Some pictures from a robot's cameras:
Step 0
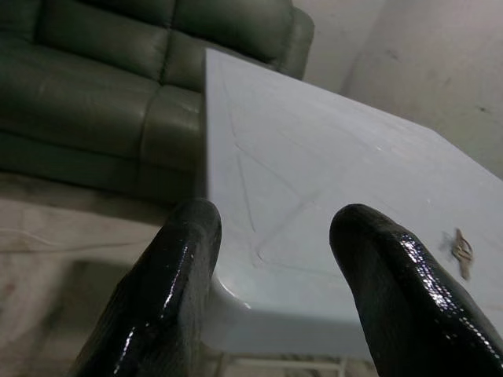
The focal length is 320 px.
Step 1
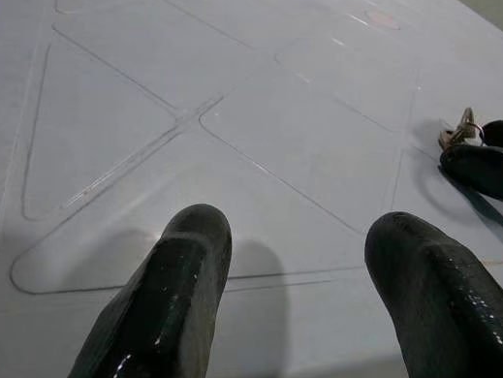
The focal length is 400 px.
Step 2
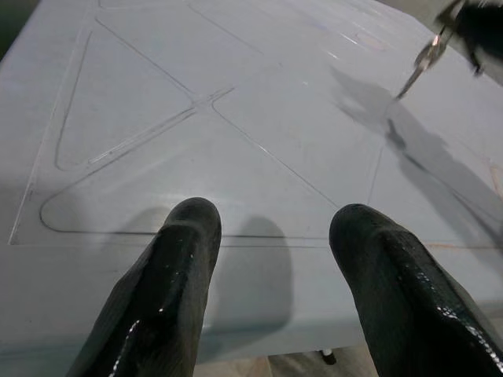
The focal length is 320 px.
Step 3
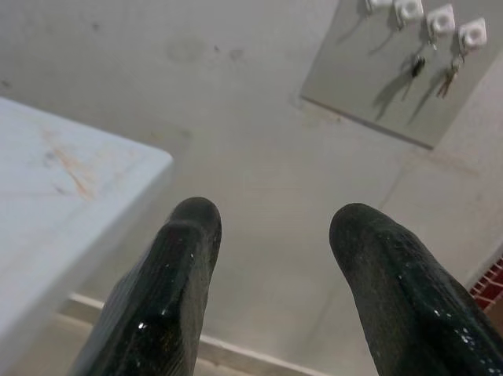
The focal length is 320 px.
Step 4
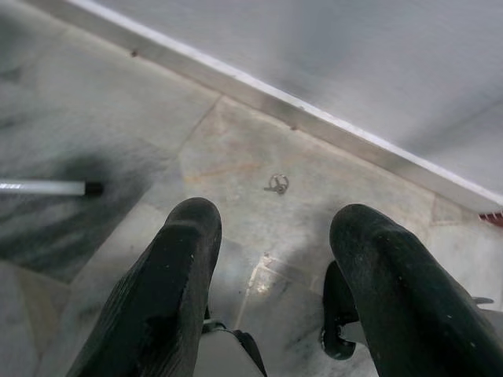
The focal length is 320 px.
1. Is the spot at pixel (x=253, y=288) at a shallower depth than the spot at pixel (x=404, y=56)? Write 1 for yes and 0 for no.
0
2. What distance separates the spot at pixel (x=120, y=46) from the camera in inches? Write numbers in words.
twenty-seven inches
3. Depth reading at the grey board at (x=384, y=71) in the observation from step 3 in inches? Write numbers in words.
twenty-four inches
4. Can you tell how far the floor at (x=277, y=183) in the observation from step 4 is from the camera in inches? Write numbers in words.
twenty-seven inches
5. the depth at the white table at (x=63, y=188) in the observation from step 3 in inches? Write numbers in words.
thirteen inches
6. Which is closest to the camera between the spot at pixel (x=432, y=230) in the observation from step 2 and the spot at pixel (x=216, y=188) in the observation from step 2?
the spot at pixel (x=216, y=188) in the observation from step 2
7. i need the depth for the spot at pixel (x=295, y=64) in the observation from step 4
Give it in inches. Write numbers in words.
twenty-one inches
